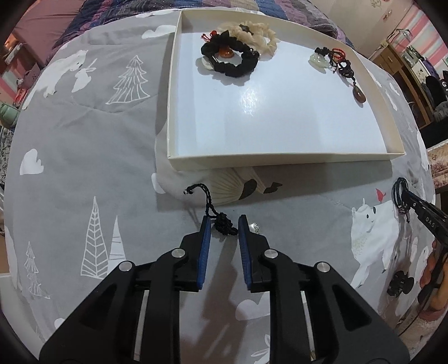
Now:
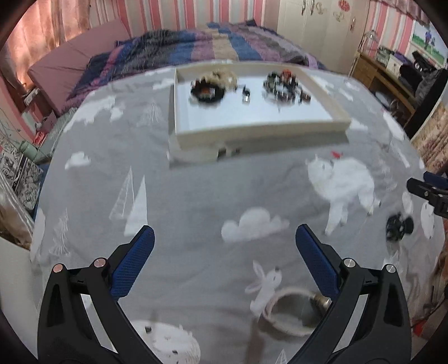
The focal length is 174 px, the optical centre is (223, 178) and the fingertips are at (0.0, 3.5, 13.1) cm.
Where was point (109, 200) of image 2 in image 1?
[75, 244]
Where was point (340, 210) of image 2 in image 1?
[364, 270]
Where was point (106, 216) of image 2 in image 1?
[77, 270]
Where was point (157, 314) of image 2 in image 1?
out of view
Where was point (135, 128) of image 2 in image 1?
[103, 111]
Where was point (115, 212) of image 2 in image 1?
[86, 267]
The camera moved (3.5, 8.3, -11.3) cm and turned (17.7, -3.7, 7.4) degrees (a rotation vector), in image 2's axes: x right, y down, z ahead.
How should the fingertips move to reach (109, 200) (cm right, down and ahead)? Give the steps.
In image 1: (75, 244)
Lens distortion: too large to triangulate
Depth by eye: about 20.4 cm
Right of the camera: about -16.0 cm
Down from the camera: about 3.0 cm
Offset = (right, down, depth) - fingertips = (-16.0, 3.0, 20.4) - (0.0, 3.5, 13.1) = (-16.0, -0.5, 7.3) cm
Would closing now pinch that exact spot? no
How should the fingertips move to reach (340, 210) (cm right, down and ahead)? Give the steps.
In image 1: (364, 270)
Lens distortion: too large to triangulate
Depth by eye: about 20.3 cm
Right of the camera: about 16.5 cm
Down from the camera: about 4.5 cm
Offset = (right, down, depth) - fingertips = (16.5, 4.5, 20.3) - (0.0, 3.5, 13.1) = (16.5, 1.0, 7.2) cm
Would closing now pinch that exact spot? no
